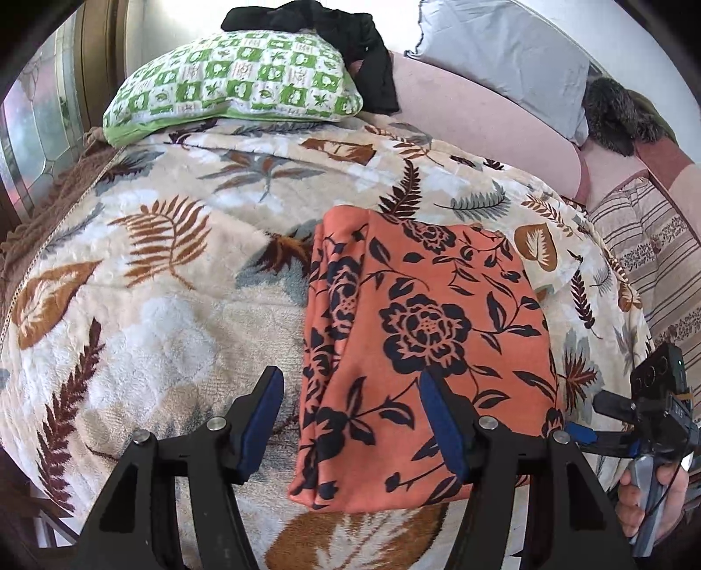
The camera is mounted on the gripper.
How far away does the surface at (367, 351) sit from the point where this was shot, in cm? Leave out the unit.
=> 17.4
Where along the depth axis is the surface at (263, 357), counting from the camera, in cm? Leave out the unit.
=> 20.0
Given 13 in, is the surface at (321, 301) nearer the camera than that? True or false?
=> True.
